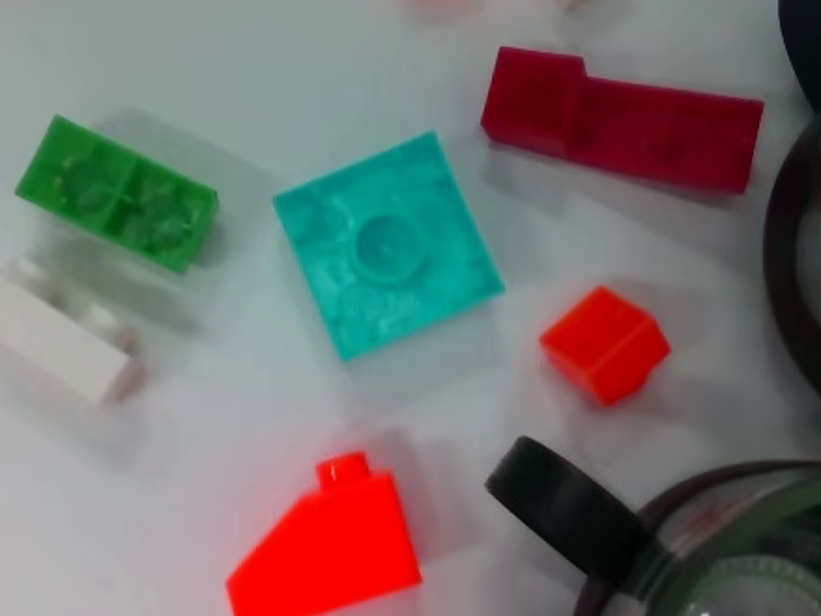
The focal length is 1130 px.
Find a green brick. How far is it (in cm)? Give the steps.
Pixel: (115, 191)
Edges: (36, 154), (206, 236)
Span in the image = √((206 - 36)² + (236 - 154)²) = 189 px
Actual span ≈ 3.3 cm
Depth = focal length · actual span / span in the image = 1130 · 3.3 / 189 = 19.7 cm
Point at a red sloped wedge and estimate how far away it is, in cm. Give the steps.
Pixel: (326, 551)
Edges: (238, 564), (403, 513)
Span in the image = √((403 - 238)² + (564 - 513)²) = 173 px
Actual span ≈ 2.8 cm
Depth = focal length · actual span / span in the image = 1130 · 2.8 / 173 = 18.3 cm
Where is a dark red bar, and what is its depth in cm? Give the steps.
Pixel: (619, 117)
Edges: (488, 90), (752, 153)
Span in the image = √((752 - 488)² + (153 - 90)²) = 271 px
Actual span ≈ 4.8 cm
Depth = focal length · actual span / span in the image = 1130 · 4.8 / 271 = 20.0 cm
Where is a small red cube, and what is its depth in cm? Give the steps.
Pixel: (606, 341)
Edges: (570, 309), (643, 382)
Span in the image = √((643 - 570)² + (382 - 309)²) = 103 px
Actual span ≈ 1.7 cm
Depth = focal length · actual span / span in the image = 1130 · 1.7 / 103 = 18.7 cm
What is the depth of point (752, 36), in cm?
21.8
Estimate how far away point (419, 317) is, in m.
0.195
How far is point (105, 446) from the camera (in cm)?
19.7
